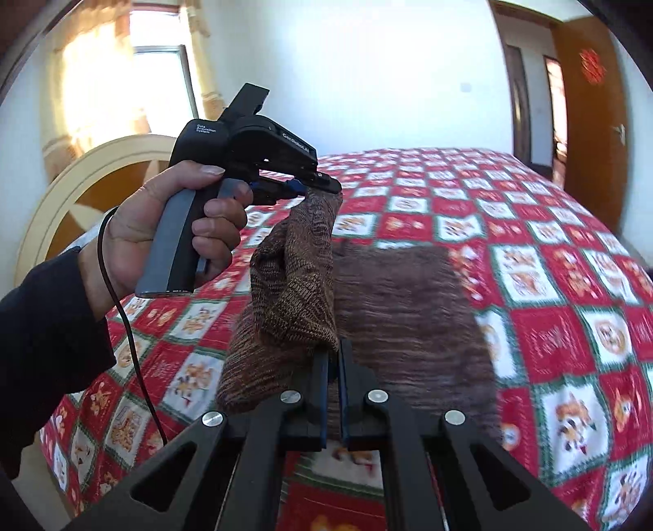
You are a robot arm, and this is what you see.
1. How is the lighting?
Bright daylight from a window
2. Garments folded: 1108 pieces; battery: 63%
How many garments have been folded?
1108 pieces have been folded.
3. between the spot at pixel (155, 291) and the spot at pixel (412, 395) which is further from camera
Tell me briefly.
The more distant is the spot at pixel (412, 395).
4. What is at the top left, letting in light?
A window with curtains
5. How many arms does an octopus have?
Eight arms
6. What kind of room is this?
It looks like a bedroom with a large bed.
